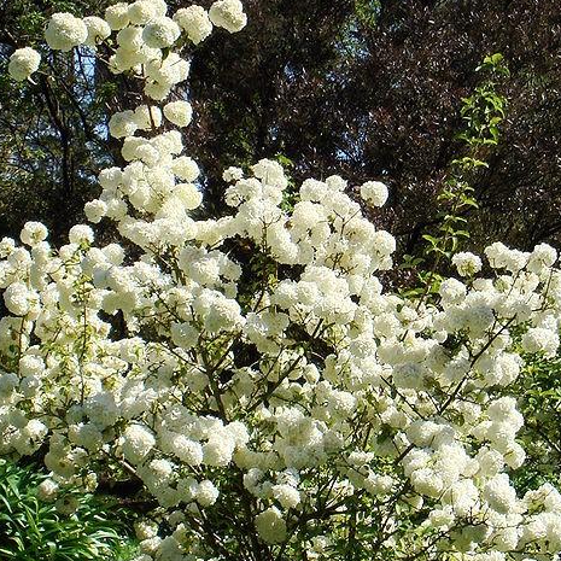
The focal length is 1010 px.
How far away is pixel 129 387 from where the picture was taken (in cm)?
373

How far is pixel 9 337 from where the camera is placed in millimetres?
4004

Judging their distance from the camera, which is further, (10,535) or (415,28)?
(415,28)

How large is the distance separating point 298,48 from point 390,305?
608cm

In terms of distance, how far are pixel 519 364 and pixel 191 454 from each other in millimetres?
1396

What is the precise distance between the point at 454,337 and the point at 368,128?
5.58 m

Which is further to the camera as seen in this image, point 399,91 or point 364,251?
point 399,91

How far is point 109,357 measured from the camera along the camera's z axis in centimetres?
418

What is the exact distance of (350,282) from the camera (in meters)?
3.87

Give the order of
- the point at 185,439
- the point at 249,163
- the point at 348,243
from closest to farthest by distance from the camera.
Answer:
the point at 185,439 < the point at 348,243 < the point at 249,163

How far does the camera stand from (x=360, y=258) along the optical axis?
3847 mm

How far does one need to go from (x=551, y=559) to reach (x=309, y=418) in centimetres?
115

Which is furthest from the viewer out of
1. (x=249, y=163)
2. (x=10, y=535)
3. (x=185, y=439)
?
(x=249, y=163)

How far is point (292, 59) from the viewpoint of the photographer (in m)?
9.59

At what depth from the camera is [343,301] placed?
11.4ft

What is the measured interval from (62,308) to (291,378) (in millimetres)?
968

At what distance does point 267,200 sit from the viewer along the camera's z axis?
369 cm

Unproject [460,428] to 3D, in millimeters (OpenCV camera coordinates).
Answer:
(651, 539, 3678)

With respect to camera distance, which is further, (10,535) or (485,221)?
(485,221)

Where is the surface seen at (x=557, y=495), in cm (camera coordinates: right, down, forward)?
(100, 78, 367)

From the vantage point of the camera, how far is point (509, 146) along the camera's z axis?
9.55m

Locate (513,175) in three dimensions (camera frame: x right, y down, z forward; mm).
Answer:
(2172, -975, 9660)

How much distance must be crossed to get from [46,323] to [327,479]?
1.30 metres
